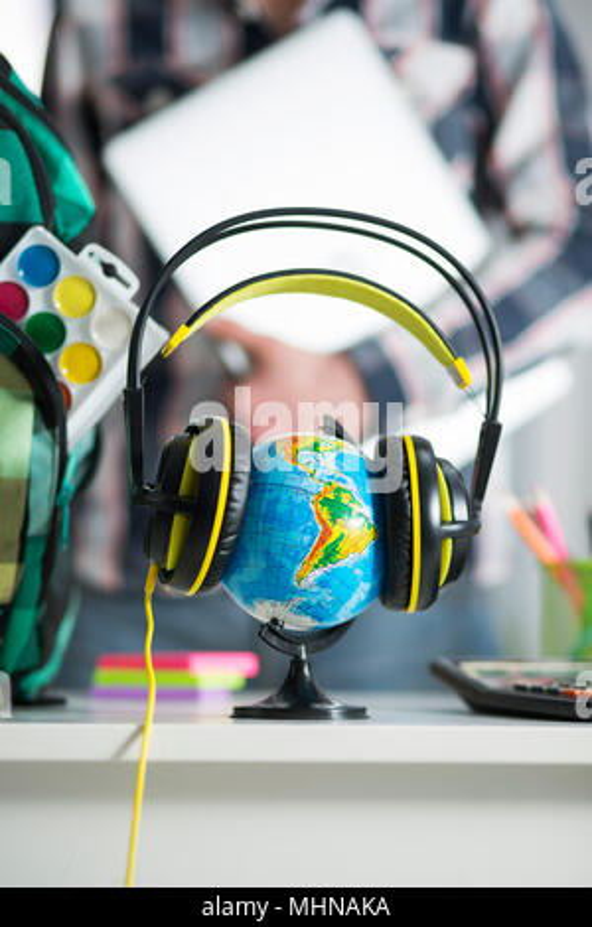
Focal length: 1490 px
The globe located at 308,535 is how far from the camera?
29.3 inches
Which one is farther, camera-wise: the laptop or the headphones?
The laptop
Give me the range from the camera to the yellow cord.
27.9 inches
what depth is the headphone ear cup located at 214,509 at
28.5 inches
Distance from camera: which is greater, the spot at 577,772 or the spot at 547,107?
The spot at 547,107
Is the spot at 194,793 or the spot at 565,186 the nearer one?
The spot at 194,793
